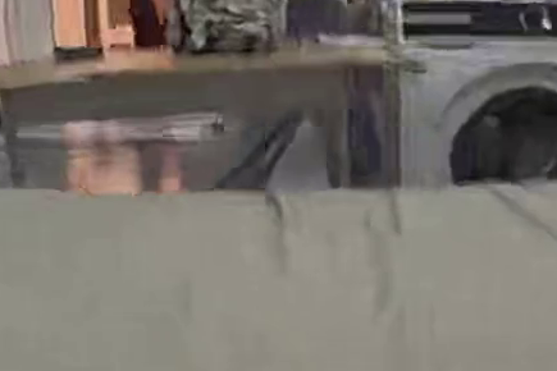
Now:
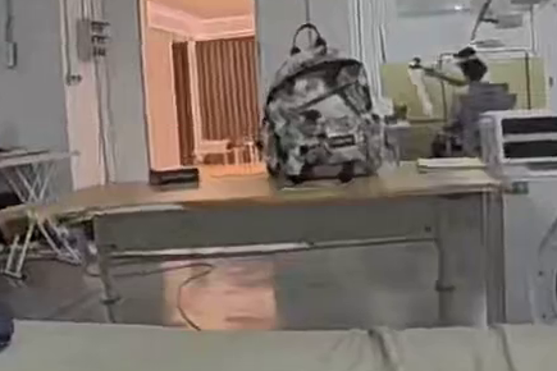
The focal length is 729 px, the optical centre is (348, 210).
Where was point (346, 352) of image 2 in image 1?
[241, 209]
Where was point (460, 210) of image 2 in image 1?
[358, 84]
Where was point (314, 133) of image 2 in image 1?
[218, 9]
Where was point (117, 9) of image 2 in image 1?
out of view
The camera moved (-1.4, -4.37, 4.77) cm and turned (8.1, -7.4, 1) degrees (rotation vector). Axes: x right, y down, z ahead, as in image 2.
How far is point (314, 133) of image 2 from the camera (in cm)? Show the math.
Same point in image 1: (218, 9)
Lens distortion: too large to triangulate
Depth ≈ 147.8 cm
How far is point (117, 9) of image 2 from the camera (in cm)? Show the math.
Same point in image 1: out of view, so can't triangulate
Depth ≈ 647.6 cm
